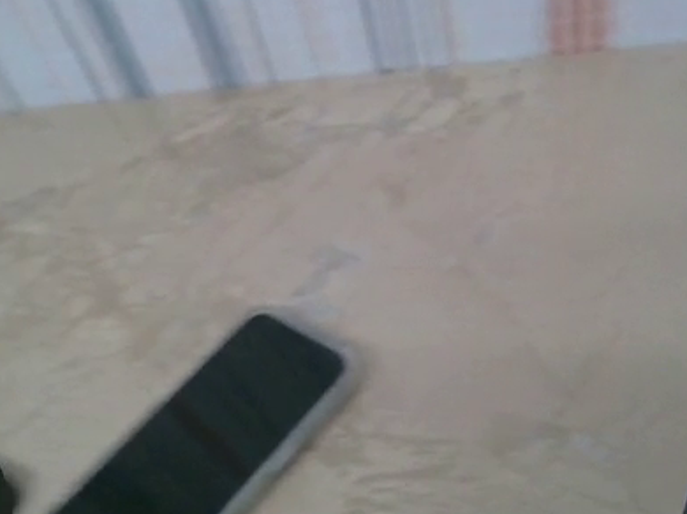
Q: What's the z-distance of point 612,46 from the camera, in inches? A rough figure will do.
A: about 19 in
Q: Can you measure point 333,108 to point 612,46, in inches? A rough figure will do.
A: about 8 in
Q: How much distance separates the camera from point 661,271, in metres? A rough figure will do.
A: about 0.33 m
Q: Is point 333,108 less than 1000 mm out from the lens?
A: yes
